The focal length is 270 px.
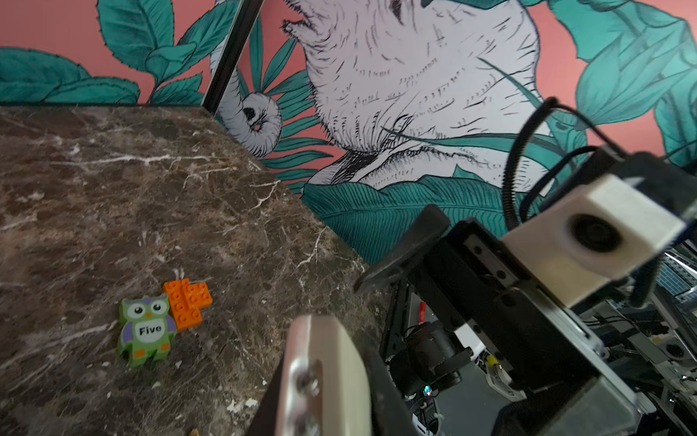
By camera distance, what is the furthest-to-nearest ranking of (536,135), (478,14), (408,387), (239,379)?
(536,135)
(478,14)
(408,387)
(239,379)

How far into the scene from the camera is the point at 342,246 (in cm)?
70.7

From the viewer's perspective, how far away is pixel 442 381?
0.438m

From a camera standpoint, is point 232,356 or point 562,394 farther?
point 232,356

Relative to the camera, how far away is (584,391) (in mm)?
146

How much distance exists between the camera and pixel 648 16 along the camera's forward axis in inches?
19.28

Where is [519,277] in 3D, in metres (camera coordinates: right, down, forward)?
(0.109, 0.036, 0.184)

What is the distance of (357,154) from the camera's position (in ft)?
2.349

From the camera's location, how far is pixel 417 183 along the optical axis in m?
0.697

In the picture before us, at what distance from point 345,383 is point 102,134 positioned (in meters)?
0.608

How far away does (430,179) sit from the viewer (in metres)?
0.685

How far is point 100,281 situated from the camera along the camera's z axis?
0.309 m

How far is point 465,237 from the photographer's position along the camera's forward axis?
203mm

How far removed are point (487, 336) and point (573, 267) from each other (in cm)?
7.1

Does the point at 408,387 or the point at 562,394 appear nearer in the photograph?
the point at 562,394

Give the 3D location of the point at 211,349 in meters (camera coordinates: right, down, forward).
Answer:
(-0.181, 0.160, 0.346)

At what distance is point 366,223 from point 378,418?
2.310 ft

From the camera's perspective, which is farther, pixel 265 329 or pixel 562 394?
pixel 265 329

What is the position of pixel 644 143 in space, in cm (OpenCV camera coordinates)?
(56.4, -13.5, 55.4)

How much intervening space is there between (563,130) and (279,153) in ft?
2.219

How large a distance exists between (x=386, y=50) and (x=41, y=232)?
676 millimetres

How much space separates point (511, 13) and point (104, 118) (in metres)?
0.809

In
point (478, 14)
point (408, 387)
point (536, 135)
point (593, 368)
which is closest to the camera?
point (593, 368)
